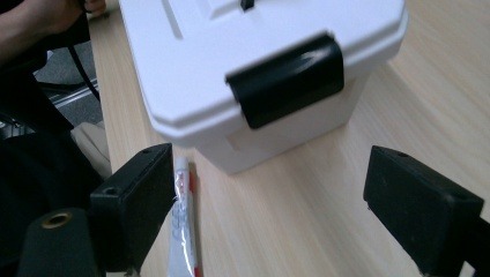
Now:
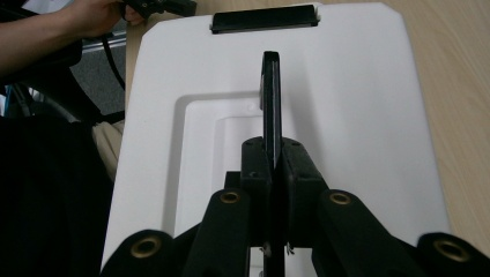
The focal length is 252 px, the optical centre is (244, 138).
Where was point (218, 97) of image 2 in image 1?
out of view
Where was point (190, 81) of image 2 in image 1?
out of view
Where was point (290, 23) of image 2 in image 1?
out of view
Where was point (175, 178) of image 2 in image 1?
out of view
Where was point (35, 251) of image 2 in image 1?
[15, 250]
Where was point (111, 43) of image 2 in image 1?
[85, 91]
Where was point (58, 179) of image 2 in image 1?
[35, 172]
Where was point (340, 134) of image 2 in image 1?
out of view
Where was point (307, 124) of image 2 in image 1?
out of view
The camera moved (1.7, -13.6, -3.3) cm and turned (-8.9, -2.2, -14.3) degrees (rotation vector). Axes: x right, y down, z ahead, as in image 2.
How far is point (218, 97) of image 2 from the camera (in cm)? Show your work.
Match in image 1: out of view, so can't triangulate
Depth ≈ 15.5 cm
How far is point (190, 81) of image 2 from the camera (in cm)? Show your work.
Match in image 1: out of view, so can't triangulate
Depth ≈ 15.8 cm
